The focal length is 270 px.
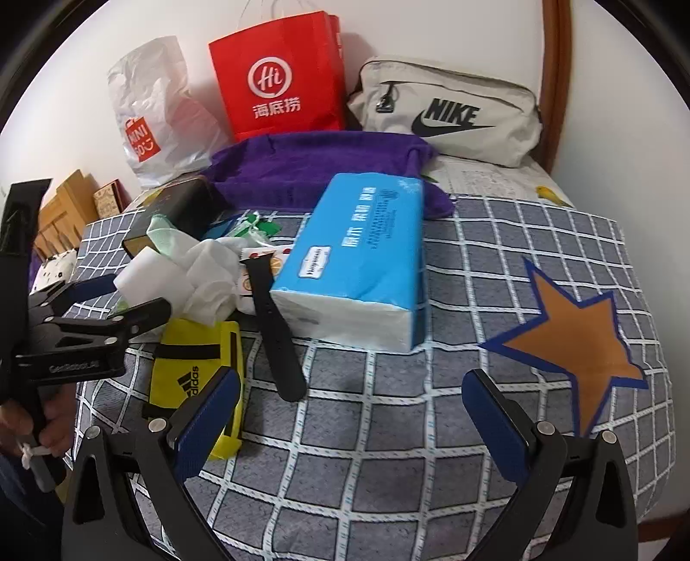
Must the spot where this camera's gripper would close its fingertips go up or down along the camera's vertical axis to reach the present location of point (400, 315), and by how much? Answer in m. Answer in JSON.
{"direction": "up", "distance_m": 0.024}

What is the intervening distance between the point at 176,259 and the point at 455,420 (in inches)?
9.34

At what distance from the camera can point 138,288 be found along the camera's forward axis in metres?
0.157

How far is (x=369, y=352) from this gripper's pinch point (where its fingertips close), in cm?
5.6

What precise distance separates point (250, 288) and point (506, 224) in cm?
27.2

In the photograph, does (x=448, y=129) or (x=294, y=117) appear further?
(x=294, y=117)

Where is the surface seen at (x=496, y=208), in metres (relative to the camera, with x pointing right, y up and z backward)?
(0.172, 0.101, -0.269)

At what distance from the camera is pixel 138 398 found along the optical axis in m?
0.166

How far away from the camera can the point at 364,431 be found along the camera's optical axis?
14.9 centimetres

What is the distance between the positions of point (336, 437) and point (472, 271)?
0.180 metres

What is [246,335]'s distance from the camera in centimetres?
19.8

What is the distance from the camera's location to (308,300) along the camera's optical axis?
0.157 metres

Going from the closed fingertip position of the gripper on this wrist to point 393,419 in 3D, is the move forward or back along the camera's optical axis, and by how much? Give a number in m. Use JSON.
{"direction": "forward", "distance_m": 0.022}

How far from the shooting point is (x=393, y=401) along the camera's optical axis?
0.160 meters

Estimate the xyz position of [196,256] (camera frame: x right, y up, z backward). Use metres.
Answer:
(-0.132, 0.032, -0.199)

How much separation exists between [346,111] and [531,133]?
0.369 m

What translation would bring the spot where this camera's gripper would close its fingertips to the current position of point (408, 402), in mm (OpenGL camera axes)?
(36, -33, -28)

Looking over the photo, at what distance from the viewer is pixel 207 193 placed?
0.291 m

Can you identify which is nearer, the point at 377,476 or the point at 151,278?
the point at 377,476

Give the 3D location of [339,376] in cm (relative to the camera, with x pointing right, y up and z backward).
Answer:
(-0.7, -5.6, -17.3)

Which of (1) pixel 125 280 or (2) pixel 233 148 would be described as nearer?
(1) pixel 125 280

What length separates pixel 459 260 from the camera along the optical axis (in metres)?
0.233

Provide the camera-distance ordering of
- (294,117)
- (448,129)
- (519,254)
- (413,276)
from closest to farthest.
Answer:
(413,276)
(519,254)
(448,129)
(294,117)

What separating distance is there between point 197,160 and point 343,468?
0.563 meters

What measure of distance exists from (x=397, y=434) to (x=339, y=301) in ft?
0.289

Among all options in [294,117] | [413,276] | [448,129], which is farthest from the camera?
[294,117]

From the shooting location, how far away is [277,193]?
29.0 cm
